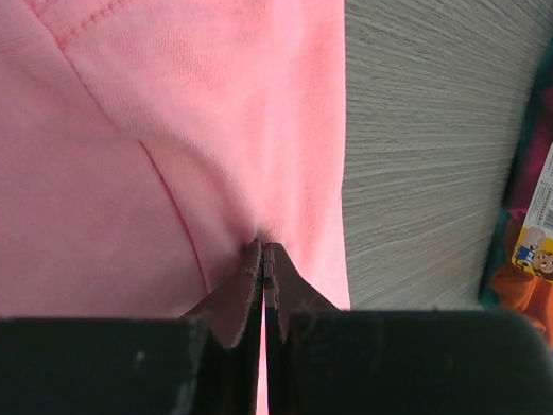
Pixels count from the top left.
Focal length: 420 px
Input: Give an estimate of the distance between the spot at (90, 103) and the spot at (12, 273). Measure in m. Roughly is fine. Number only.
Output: 0.04
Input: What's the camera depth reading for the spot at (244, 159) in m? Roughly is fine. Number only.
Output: 0.13
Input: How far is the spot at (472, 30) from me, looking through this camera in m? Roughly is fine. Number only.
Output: 0.23
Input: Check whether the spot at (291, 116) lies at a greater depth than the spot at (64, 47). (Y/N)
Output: Y
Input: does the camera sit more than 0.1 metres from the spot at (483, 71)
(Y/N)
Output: Y
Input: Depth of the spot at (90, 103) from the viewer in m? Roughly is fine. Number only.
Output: 0.09
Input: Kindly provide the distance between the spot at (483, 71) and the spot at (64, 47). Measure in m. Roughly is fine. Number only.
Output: 0.25
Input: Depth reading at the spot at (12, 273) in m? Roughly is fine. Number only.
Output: 0.09
